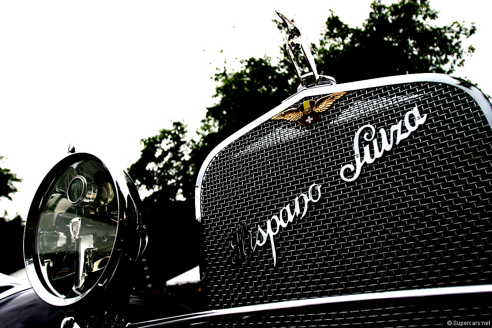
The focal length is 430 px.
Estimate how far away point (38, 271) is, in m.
0.65
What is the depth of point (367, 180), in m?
0.65
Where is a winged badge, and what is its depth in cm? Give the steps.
Location: (309, 109)
Opposite edges: (271, 118), (345, 93)
Apparent span = √((345 - 271)² + (118 - 93)²) = 78 px
True span ≈ 13.6 cm
Depth = focal length · true span / apparent span = 430 · 13.6 / 78 = 75.0 cm
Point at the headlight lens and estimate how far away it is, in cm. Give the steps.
Location: (79, 229)
Opposite edges: (52, 303), (101, 163)
Apparent span = √((101 - 52)² + (303 - 163)²) = 148 px
True span ≈ 22.5 cm
Depth = focal length · true span / apparent span = 430 · 22.5 / 148 = 65.4 cm
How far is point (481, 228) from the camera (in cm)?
57.2
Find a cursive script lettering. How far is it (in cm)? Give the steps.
Location: (272, 225)
Opposite edges: (232, 257), (321, 190)
Apparent span = √((321 - 232)² + (257 - 190)²) = 111 px
True span ≈ 18.2 cm
Depth = focal length · true span / apparent span = 430 · 18.2 / 111 = 70.5 cm
